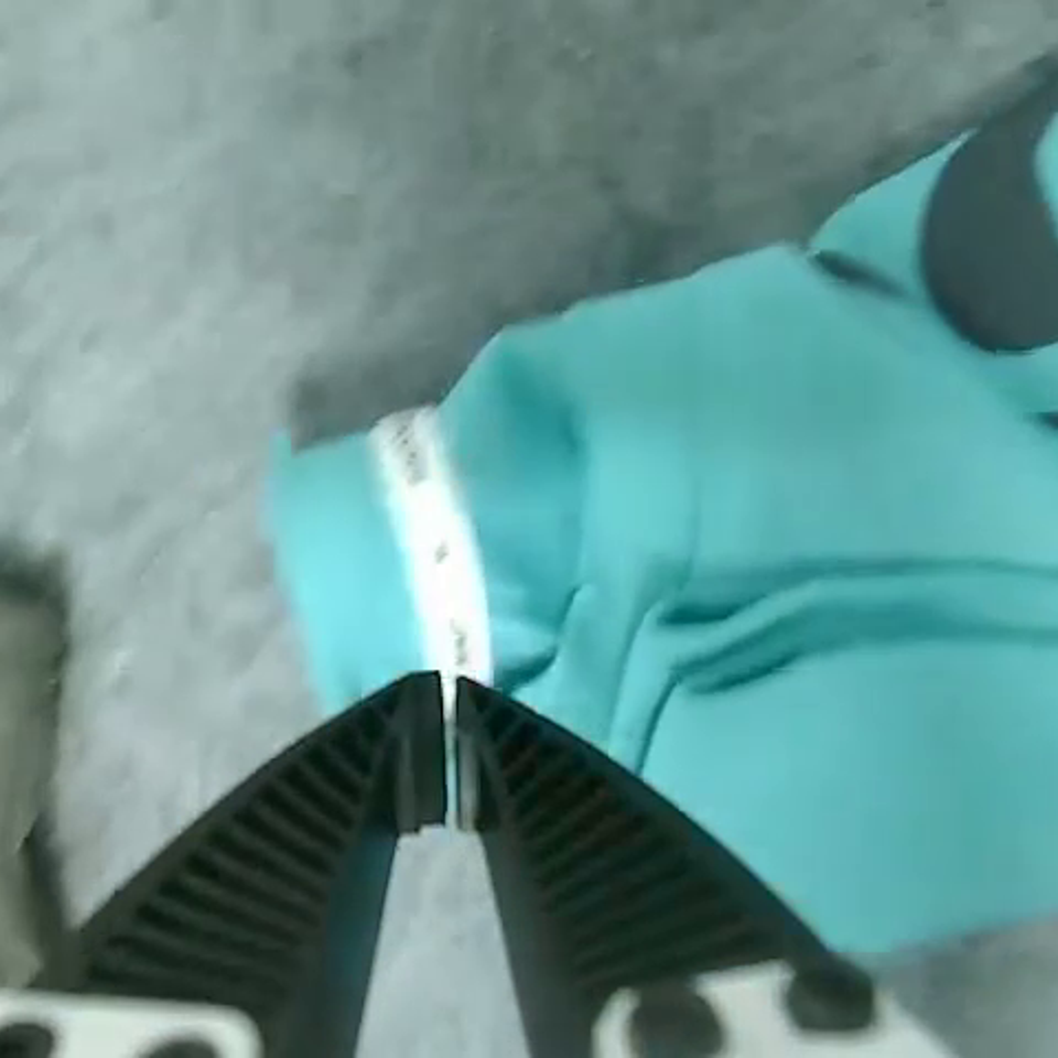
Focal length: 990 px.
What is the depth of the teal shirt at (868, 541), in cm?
18.3
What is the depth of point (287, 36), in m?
0.154
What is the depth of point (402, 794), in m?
0.118
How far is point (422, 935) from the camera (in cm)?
20.6
